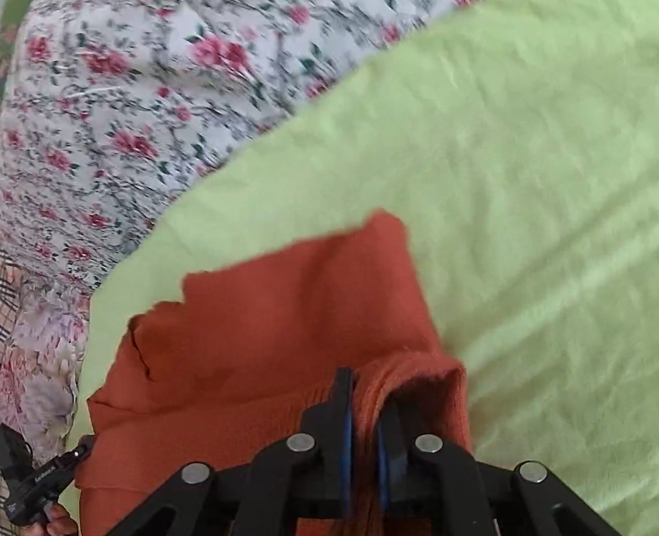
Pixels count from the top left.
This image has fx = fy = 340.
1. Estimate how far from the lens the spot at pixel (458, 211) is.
About 14.3cm.
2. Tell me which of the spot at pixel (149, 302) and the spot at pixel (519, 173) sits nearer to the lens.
The spot at pixel (519, 173).
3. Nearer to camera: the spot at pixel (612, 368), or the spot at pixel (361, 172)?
The spot at pixel (612, 368).
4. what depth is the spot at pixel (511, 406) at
About 9.6cm.
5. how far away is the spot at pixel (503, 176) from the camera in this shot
About 13.2cm.
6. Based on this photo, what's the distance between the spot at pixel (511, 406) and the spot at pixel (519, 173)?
About 9.5cm.
